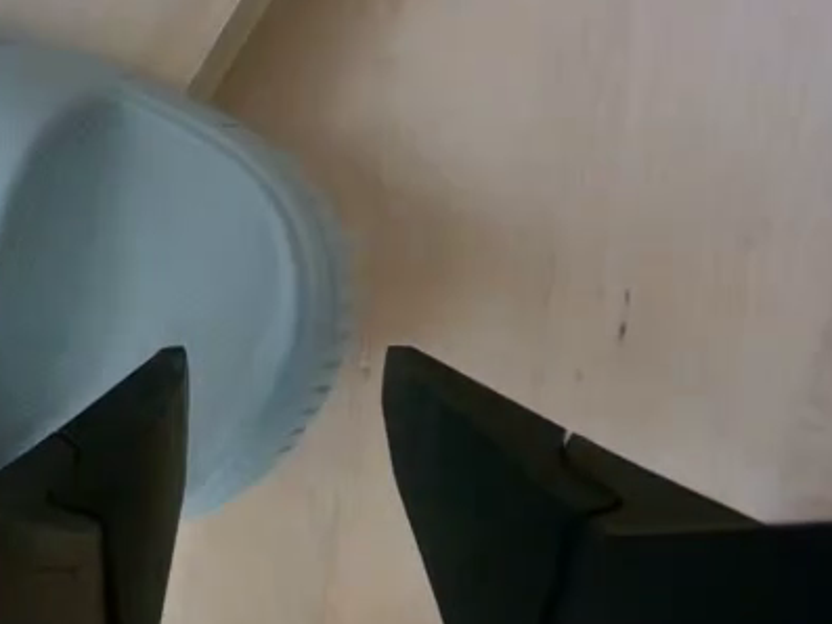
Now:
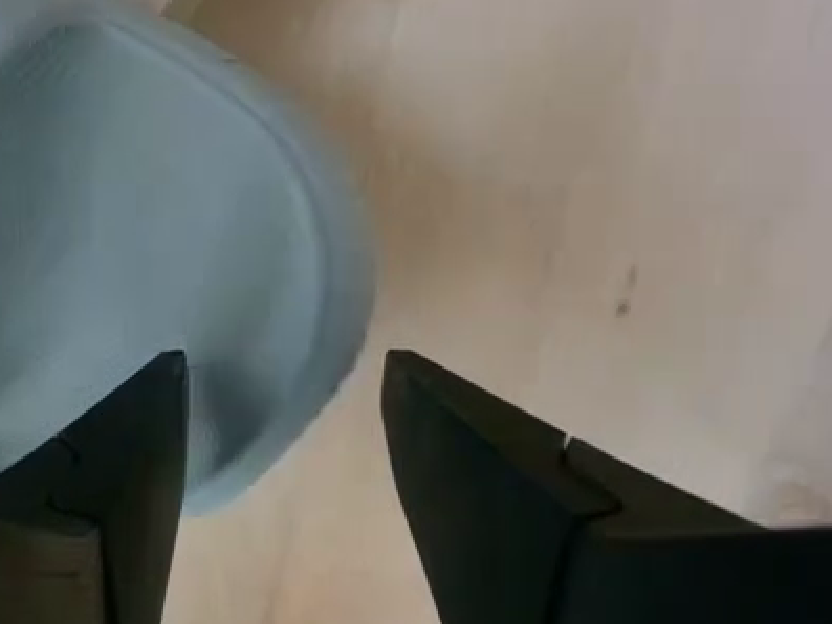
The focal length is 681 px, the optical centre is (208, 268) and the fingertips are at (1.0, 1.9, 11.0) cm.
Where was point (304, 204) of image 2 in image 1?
[285, 230]
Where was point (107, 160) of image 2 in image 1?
[130, 207]
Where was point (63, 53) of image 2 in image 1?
[94, 126]
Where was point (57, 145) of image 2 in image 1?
[89, 198]
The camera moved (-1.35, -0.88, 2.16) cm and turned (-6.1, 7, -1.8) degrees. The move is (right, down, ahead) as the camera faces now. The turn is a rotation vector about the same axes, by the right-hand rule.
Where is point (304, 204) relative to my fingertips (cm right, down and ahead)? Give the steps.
Same point in image 1: (285, 230)
Lens distortion: small
With the camera's turn undone = (285, 230) rotated by (6.1, -7, 1.8) degrees = (204, 158)
Parallax in x = 204 − 304 = -100 px
Pixels from centre = 204 − 208 = -4 px
Depth = (focal length × move right − pixels from centre × move ahead) / parallax = (681 × (-1.35) − (-4) × 2.16) / (-100) = (-919.35 − (-8.64)) / (-100) = -910.71 / (-100) = 9.1 cm
Right of the camera = (x − centre x) × depth / focal length = (304 − 208) × 9.1 / 681 = 1.3 cm
Down from the camera = (y − centre y) × depth / focal length = (204 − 268) × 9.1 / 681 = -0.9 cm
Offset = (right, down, depth) − fingertips = (1.3, -0.9, 9.1) − (1.0, 1.9, 11.0) = (0.3, -2.8, -1.9) cm
Between the fingers? no
